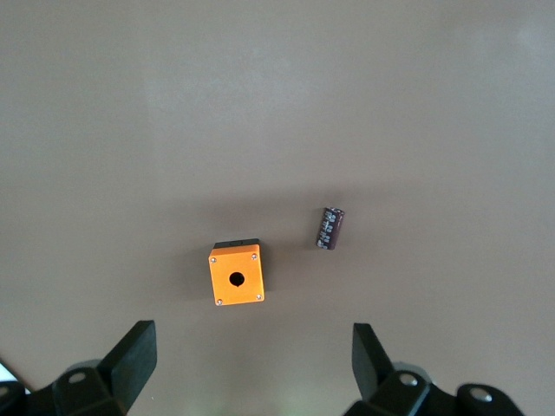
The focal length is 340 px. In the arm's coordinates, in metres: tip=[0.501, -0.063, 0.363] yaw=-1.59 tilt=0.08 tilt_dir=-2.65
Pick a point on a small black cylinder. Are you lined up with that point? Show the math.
Small black cylinder: pixel (329, 227)
Where the gripper would land: (260, 203)
Error right in the image ~ 0.105 m
Error up in the image ~ -0.035 m
Image right, in the arm's axes = (cos(yaw), sin(yaw)) = (cos(-1.59), sin(-1.59)) = (-0.019, -1.000)
Image up, in the arm's axes = (-sin(yaw), cos(yaw)) = (1.000, -0.019)
Move = error right * image right + error up * image up = 0.105 * (-0.019, -1.000) + (-0.035) * (1.000, -0.019) = (-0.037, -0.104) m
Goal = tip + move = (0.501, -0.063) + (-0.037, -0.104) = (0.464, -0.167) m
Distance to move = sqrt((-0.037)**2 + (-0.104)**2) = 0.110 m
Lined up (within 0.02 m)? 0.110 >= 0.02, so no
